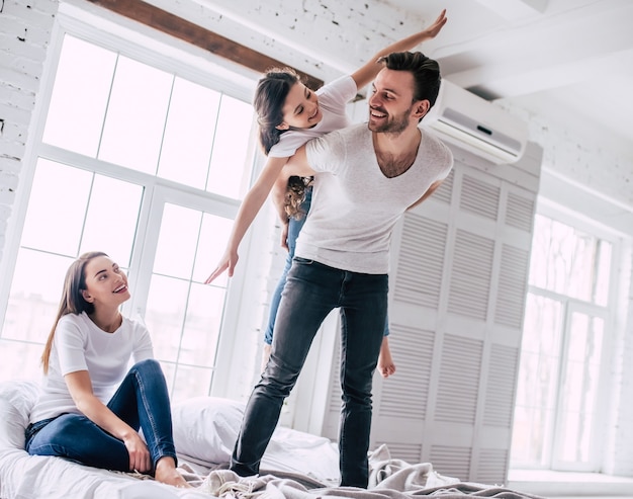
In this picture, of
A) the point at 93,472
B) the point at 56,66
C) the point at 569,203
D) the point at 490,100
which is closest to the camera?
the point at 93,472

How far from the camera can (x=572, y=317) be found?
6.09m

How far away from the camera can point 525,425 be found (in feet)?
18.8

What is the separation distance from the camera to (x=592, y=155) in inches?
232

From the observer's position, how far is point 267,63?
3820 millimetres

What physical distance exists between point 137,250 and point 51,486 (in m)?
1.79

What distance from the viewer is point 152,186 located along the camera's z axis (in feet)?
11.7

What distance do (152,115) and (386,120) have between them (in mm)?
1994

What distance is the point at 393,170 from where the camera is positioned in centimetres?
206

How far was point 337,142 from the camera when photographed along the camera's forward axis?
79.4 inches

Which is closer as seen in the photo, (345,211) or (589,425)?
(345,211)

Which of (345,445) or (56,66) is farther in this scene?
(56,66)

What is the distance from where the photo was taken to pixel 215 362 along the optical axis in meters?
3.78

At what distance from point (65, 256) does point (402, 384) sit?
7.19 feet

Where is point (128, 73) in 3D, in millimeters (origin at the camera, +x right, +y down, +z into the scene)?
(-1024, -960, 3537)

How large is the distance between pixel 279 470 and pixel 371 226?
96cm

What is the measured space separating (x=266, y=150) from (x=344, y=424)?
3.13 ft

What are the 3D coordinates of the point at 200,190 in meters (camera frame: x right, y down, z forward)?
(-0.67, -0.34, 3.74)

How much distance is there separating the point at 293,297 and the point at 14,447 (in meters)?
1.03

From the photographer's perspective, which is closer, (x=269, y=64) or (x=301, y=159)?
(x=301, y=159)

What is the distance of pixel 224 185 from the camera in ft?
12.8

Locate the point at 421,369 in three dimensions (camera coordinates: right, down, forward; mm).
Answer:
(690, 793, 4270)

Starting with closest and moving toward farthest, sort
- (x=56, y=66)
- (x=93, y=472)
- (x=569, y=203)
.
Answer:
(x=93, y=472), (x=56, y=66), (x=569, y=203)
